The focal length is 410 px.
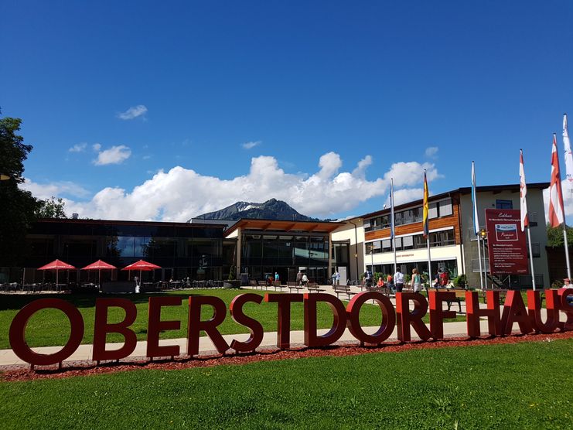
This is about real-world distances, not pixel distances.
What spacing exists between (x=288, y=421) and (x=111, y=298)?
5485 mm

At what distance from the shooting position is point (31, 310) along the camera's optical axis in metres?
7.99

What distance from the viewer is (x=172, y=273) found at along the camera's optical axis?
148 feet

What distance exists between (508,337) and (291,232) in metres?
40.2

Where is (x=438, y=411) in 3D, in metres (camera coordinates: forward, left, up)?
(5.68, -2.09, -2.69)

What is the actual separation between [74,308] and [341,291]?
20.1 m

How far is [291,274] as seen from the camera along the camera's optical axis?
5122 centimetres

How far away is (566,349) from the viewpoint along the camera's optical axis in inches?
390

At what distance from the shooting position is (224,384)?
6891 millimetres

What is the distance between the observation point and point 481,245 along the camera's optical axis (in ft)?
121

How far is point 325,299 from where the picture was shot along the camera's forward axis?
1053 cm

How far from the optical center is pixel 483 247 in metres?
33.9

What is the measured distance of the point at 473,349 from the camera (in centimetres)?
984

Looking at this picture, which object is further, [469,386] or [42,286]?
[42,286]

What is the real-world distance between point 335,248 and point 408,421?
5160 centimetres

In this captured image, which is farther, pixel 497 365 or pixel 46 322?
pixel 46 322

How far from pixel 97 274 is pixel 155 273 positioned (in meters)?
5.74

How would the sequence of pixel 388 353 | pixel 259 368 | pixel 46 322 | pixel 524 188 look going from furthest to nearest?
pixel 524 188 > pixel 46 322 > pixel 388 353 > pixel 259 368

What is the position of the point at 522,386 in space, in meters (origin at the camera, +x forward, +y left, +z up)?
(6.78, -3.86, -2.80)

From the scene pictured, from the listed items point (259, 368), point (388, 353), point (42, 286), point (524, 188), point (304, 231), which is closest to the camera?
point (259, 368)

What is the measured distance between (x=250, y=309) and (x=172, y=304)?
9.01m

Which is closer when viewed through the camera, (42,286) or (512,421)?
(512,421)

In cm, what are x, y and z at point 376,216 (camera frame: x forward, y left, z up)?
(5034, -1089, -23)
